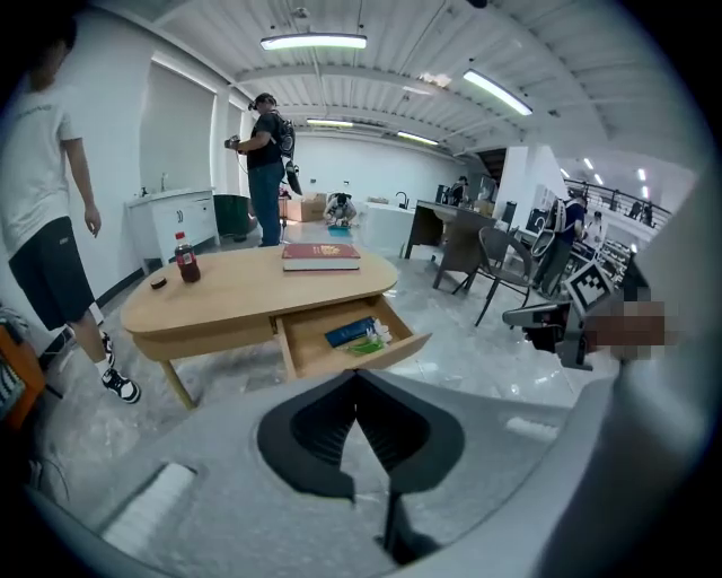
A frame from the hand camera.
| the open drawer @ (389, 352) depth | 15.1 inches |
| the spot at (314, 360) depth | 16.0 inches |
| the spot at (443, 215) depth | 56.4 inches |
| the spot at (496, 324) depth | 45.4 inches |
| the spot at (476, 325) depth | 43.8 inches |
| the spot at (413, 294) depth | 56.7 inches |
